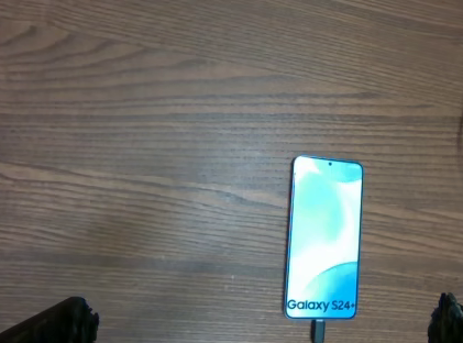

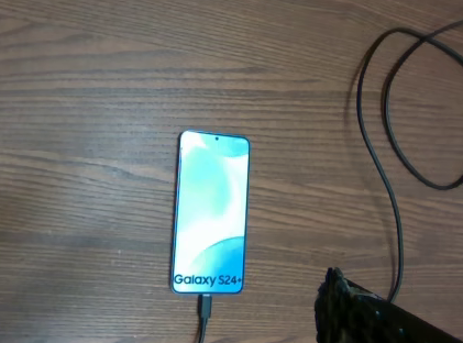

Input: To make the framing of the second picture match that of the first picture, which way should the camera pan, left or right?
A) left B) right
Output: A
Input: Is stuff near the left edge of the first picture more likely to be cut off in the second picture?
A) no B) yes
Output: B
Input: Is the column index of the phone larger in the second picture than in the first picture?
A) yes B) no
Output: B
